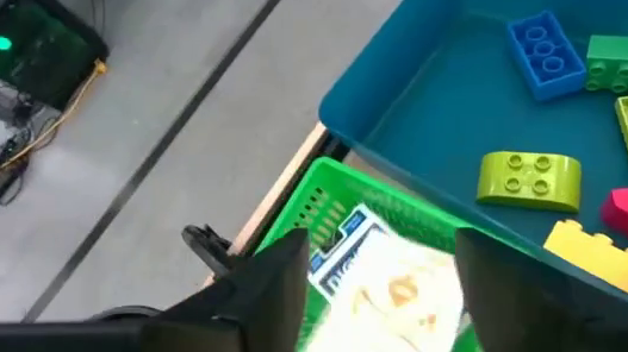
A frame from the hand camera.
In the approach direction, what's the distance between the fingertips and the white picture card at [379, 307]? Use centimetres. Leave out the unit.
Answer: 9.2
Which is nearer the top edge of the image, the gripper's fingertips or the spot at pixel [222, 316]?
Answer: the gripper's fingertips
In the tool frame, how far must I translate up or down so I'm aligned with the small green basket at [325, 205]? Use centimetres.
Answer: down by 5.7
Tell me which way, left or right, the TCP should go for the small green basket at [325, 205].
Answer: left
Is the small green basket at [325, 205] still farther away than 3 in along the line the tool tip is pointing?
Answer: yes
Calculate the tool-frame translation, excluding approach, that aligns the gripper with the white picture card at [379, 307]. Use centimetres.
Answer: right by 0.5, down by 9.4
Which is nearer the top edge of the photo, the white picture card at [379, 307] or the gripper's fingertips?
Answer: the gripper's fingertips
